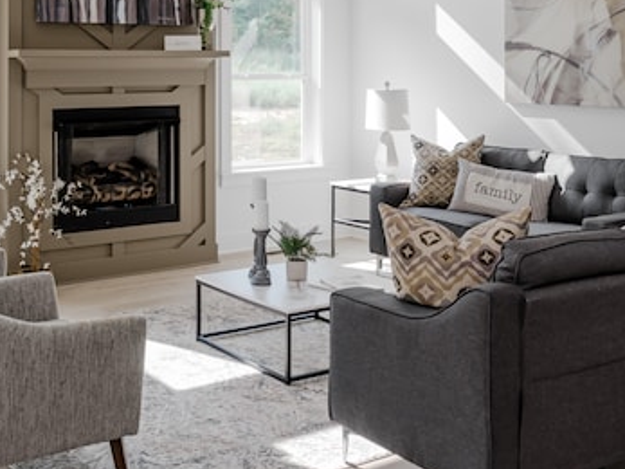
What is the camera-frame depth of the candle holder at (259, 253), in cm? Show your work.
Edge pixels: (259, 228), (259, 286)
True size parallel to the image plane ≈ 28.0 cm
Apparent size = 286 − 228 = 58 px
Focal length ≈ 950 px
Distance from the camera = focal length × true size / apparent size = 950 × 28.0 / 58 = 458.6 cm
